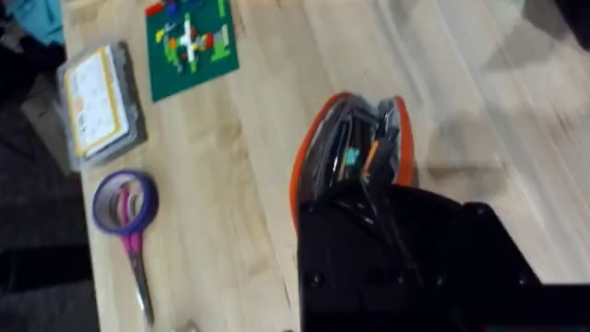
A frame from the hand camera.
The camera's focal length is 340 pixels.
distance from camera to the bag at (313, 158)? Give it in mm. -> 355 mm, roughly.
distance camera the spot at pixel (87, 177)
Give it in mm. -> 575 mm or so.
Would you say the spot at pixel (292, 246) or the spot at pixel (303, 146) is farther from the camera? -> I think the spot at pixel (292, 246).
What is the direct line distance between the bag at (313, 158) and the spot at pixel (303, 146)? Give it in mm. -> I get 26 mm.
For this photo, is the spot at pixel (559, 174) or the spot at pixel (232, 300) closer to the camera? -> The spot at pixel (559, 174) is closer.
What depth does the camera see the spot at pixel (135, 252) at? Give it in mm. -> I'd say 496 mm.
